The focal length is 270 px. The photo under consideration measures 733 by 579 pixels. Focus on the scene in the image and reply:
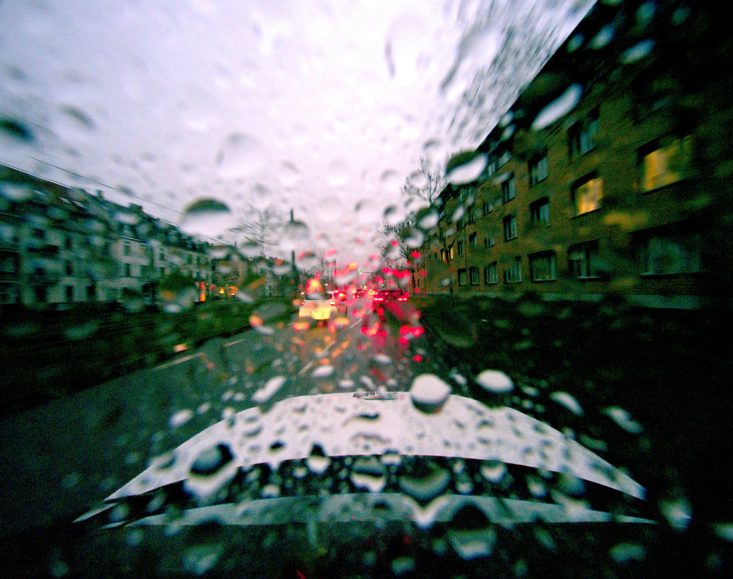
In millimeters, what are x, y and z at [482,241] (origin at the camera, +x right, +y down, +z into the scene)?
(11109, -4620, 27573)

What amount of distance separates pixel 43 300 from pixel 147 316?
2690 cm

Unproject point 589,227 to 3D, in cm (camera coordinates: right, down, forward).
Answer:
(1161, -316, 1462)

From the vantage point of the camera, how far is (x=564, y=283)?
54.5ft

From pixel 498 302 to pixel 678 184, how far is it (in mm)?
14671

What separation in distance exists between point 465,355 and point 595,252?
14089 mm

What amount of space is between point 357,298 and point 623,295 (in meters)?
12.5

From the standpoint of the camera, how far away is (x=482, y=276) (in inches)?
1074

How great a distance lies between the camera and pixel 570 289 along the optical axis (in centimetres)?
1621

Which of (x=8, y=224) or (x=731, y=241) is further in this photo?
(x=8, y=224)

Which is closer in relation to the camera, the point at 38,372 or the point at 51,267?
the point at 38,372

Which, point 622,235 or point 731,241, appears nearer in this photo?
point 731,241

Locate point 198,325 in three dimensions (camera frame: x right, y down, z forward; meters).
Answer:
(-7.20, 1.53, 11.40)

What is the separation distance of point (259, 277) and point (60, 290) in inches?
1425

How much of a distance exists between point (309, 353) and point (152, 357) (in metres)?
5.58

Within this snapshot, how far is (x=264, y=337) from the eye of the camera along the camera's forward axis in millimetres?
8829

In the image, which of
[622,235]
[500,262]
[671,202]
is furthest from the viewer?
[500,262]

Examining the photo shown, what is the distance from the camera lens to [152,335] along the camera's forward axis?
28.8 feet

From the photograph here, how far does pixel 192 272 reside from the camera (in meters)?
61.8

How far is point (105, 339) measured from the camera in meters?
9.00

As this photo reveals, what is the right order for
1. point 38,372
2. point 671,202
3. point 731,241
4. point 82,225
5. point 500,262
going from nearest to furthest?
point 38,372 → point 731,241 → point 671,202 → point 82,225 → point 500,262

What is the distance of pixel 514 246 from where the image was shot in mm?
21868

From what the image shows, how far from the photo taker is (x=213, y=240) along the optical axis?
19553mm
